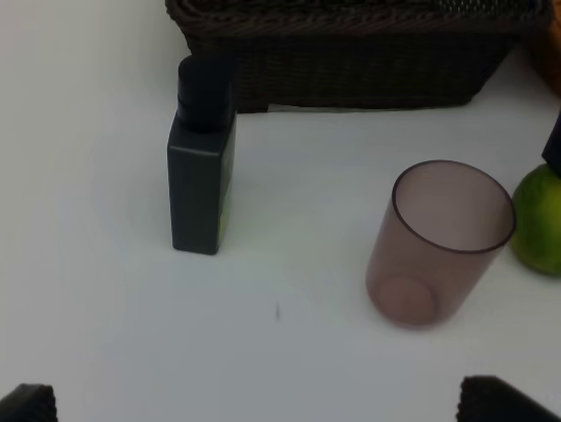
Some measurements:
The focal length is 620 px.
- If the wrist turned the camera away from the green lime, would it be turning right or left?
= left
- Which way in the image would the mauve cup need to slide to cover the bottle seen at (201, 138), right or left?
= left
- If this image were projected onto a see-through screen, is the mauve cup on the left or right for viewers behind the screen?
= left
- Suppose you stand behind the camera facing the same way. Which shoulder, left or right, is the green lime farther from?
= left
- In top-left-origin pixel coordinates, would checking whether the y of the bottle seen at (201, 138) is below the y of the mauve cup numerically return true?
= yes
